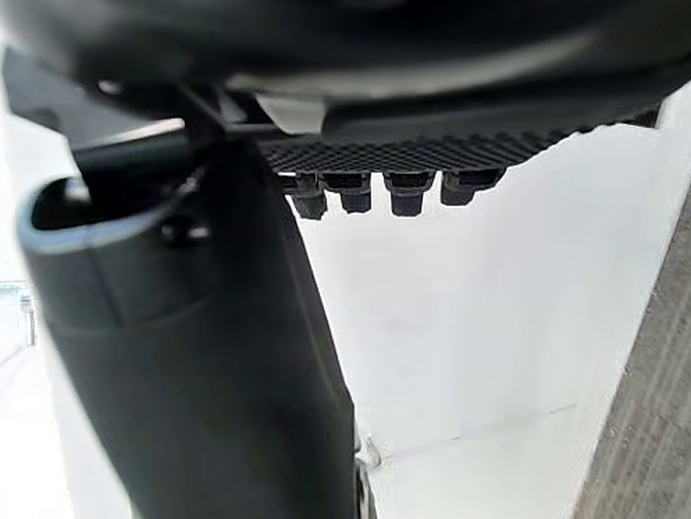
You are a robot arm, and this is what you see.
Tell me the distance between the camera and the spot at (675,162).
Approximately 22.2 inches.

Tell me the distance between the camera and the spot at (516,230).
Approximately 18.8 inches.

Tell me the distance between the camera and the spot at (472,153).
Approximately 3.2 inches.

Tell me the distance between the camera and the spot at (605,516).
Approximately 27.7 inches.

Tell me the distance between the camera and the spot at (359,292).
Approximately 16.2 inches.

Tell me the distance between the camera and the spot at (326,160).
Approximately 3.2 inches.

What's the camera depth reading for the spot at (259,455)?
Somewhere near 2.3 inches.

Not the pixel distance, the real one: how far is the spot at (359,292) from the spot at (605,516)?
~27.4 inches

